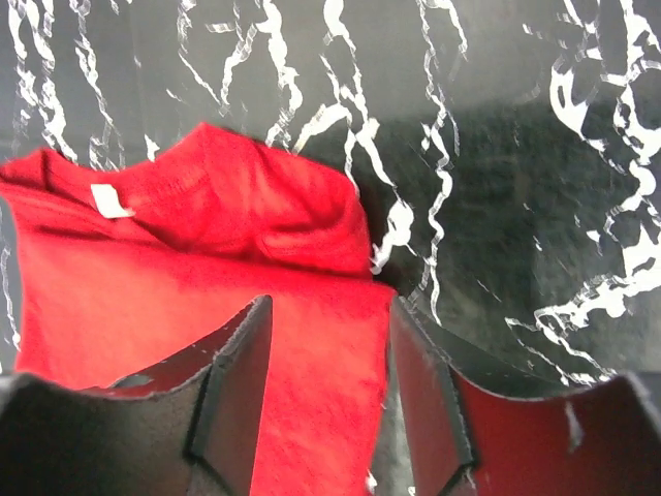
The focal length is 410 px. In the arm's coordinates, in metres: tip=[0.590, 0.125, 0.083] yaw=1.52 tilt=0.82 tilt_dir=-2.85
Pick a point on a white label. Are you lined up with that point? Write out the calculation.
White label: at (106, 198)
Spot straight below the gripper: (365, 282)
Error right in the picture ≈ -0.168 m
Error up in the picture ≈ 0.043 m
Picture right, in the arm's axes = (cos(yaw), sin(yaw)) = (cos(1.52), sin(1.52)) = (0.051, 0.999)
Picture up, in the arm's axes = (-sin(yaw), cos(yaw)) = (-0.999, 0.051)
Move = error right × picture right + error up × picture up = -0.168 × (0.051, 0.999) + 0.043 × (-0.999, 0.051) = (-0.052, -0.166) m
Goal = tip + move = (0.590, 0.125) + (-0.052, -0.166) = (0.538, -0.041) m
Distance to move = √((-0.052)² + (-0.166)²) = 0.174 m
Lined up (within 0.02 m)? 0.174 ≥ 0.02, so no
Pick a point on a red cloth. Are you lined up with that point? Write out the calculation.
Red cloth: at (240, 219)
Spot straight below the gripper: (365, 282)
Error right in the picture ≈ -0.076 m
Error up in the picture ≈ 0.029 m
Picture right, in the arm's axes = (cos(yaw), sin(yaw)) = (cos(1.52), sin(1.52)) = (0.051, 0.999)
Picture up, in the arm's axes = (-sin(yaw), cos(yaw)) = (-0.999, 0.051)
Move = error right × picture right + error up × picture up = -0.076 × (0.051, 0.999) + 0.029 × (-0.999, 0.051) = (-0.033, -0.074) m
Goal = tip + move = (0.590, 0.125) + (-0.033, -0.074) = (0.557, 0.051) m
Distance to move = √((-0.033)² + (-0.074)²) = 0.081 m
Lined up (within 0.02 m)? 0.081 ≥ 0.02, so no
